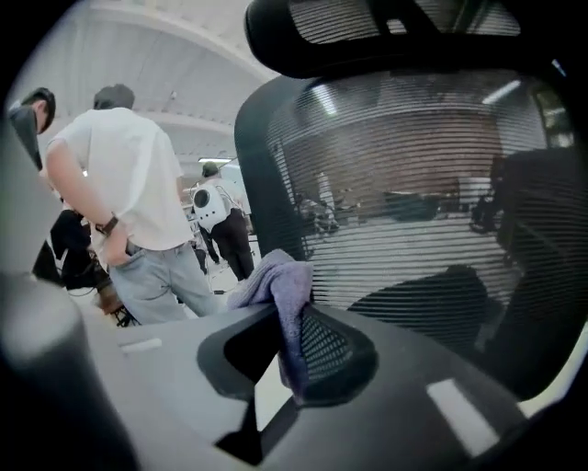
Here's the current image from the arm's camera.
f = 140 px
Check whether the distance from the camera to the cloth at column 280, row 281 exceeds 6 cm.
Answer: yes
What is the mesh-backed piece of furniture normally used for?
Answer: Sitting on
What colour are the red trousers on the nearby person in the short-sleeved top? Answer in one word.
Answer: Blue
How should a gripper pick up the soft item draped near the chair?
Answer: Pinch a loose fold of it and lift gently so it doesn't snag.
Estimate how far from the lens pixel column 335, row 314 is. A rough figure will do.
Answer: 8 cm
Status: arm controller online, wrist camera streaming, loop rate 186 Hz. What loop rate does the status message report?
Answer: 186 Hz
